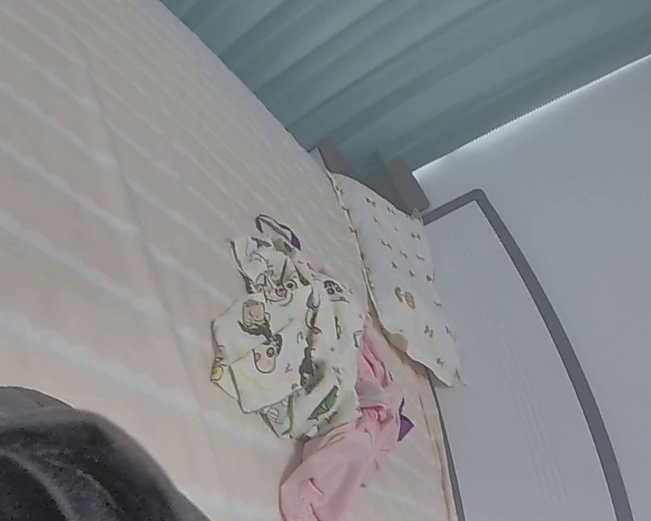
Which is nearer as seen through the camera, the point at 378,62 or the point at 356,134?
the point at 378,62

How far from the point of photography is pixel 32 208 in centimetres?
27.3

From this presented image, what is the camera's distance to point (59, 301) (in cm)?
25.4

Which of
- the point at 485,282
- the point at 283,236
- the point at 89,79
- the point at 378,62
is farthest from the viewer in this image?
the point at 378,62

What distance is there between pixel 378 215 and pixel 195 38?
74.9cm

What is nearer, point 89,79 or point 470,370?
point 89,79

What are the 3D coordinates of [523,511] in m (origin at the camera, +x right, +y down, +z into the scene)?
(0.560, 0.600, 0.940)

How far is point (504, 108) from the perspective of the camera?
6.042 feet

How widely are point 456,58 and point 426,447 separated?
56.38 inches

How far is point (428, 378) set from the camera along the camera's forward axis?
128.1 centimetres

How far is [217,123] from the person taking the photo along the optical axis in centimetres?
77.5

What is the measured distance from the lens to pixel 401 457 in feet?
2.578

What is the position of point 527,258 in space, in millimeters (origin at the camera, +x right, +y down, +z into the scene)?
(690, -31, 1430)

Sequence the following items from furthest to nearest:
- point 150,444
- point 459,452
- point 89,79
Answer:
point 459,452 → point 89,79 → point 150,444

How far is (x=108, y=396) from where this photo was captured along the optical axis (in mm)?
251

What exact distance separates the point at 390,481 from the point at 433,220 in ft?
3.859

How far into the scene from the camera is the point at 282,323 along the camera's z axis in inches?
18.11

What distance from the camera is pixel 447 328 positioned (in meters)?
1.275

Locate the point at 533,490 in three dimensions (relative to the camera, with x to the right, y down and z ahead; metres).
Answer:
(0.585, 0.551, 0.966)

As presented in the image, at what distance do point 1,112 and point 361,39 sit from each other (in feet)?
4.819

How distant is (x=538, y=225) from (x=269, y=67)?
1092mm

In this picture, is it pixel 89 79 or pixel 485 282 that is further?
pixel 485 282

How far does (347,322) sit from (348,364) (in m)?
0.072
